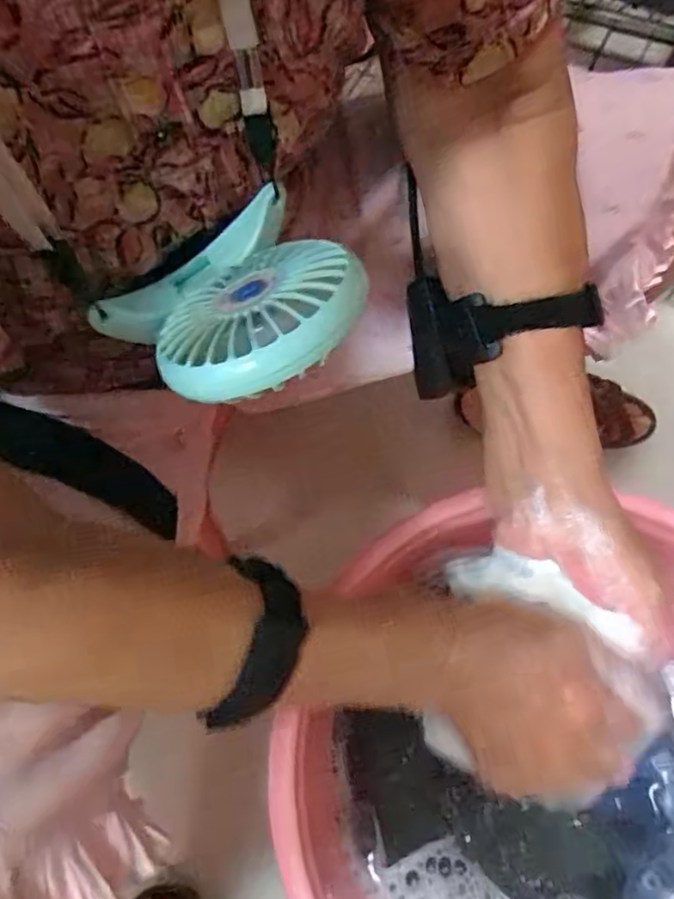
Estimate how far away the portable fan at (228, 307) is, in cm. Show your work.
Opposite edges: (166, 386), (355, 254)
Physical size ~ 8.7 cm
Size in pixels = sqrt((355 - 166)**2 + (386 - 254)**2) = 231 px
Focal length ~ 650 px
Distance = focal length * physical size / size in pixels = 650 * 8.7 / 231 = 24.5 cm
